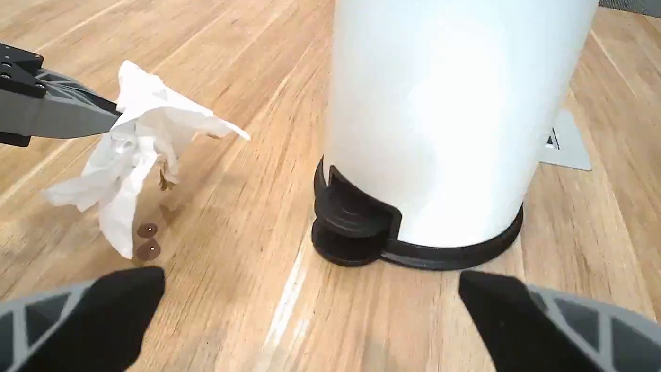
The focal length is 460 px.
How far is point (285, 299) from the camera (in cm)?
31.3
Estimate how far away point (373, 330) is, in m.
0.30
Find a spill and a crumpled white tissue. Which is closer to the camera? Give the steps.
Spill: pixel (148, 248), depth ≈ 34.4 cm
Crumpled white tissue: pixel (142, 145), depth ≈ 28.5 cm
Comparison: 28.5 < 34.4
Closer to the camera: crumpled white tissue
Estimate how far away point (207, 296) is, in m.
0.31
